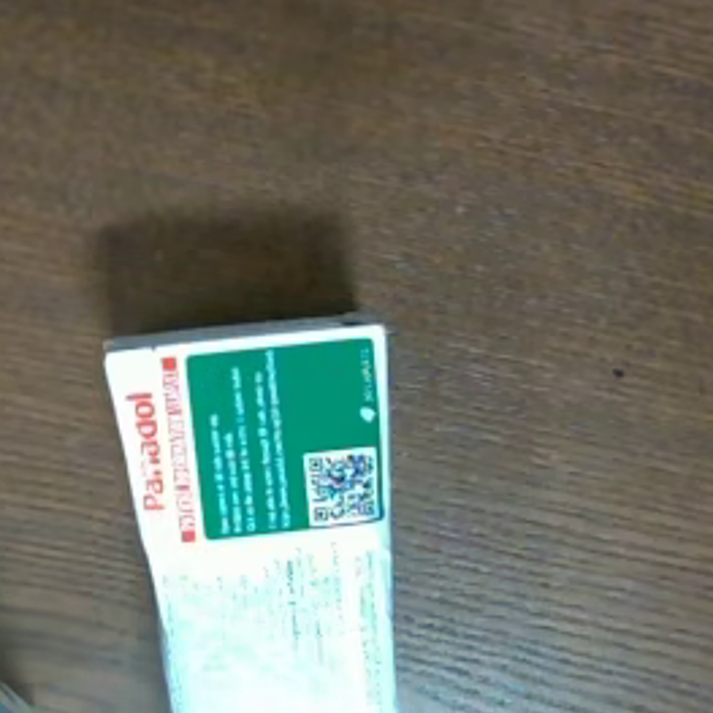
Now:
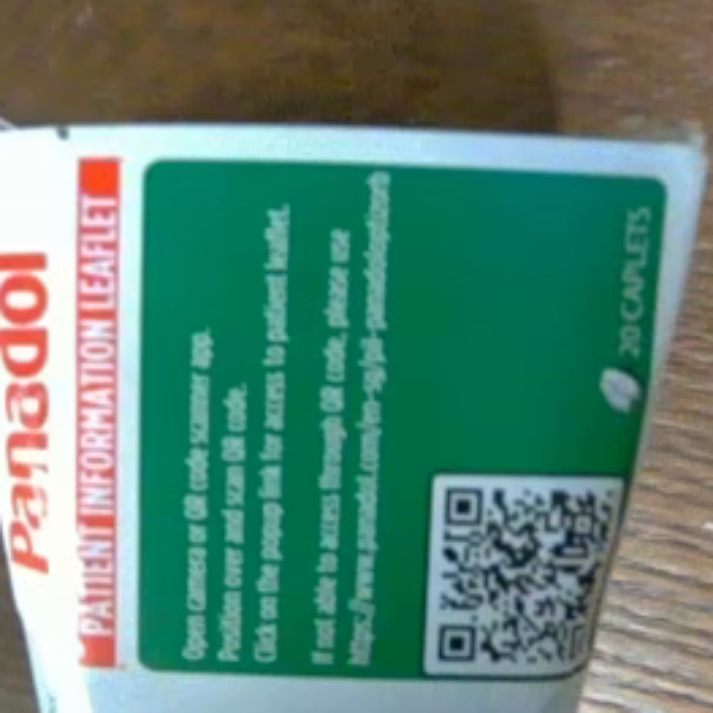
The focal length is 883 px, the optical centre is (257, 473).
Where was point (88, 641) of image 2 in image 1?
[184, 532]
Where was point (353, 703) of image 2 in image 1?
[286, 542]
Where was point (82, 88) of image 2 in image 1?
[160, 288]
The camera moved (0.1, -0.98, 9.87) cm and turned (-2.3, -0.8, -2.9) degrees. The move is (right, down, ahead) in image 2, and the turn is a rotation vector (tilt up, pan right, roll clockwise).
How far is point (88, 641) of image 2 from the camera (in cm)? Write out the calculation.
Match in image 1: (184, 532)
Lens distortion: small
With the camera's turn undone = (184, 532) rotated by (2.3, 0.8, 2.9) degrees = (195, 493)
Disparity in y = 493 − 641 = -148 px
Pixels from centre = 493 − 473 = 20 px
Depth = (focal length × move down − pixels from centre × move ahead) / disparity = (883 × (-0.98) − 20 × 9.87) / (-148) = (-865.34 − 197.4) / (-148) = -1062.74 / (-148) = 7.2 cm
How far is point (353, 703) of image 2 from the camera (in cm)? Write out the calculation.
Match in image 1: (286, 542)
Lens distortion: small
With the camera's turn undone = (286, 542) rotated by (2.3, 0.8, 2.9) degrees = (296, 508)
Disparity in y = 508 − 703 = -195 px
Pixels from centre = 508 − 473 = 35 px
Depth = (focal length × move down − pixels from centre × move ahead) / disparity = (883 × (-0.98) − 35 × 9.87) / (-195) = (-865.34 − 345.45) / (-195) = -1210.79 / (-195) = 6.2 cm
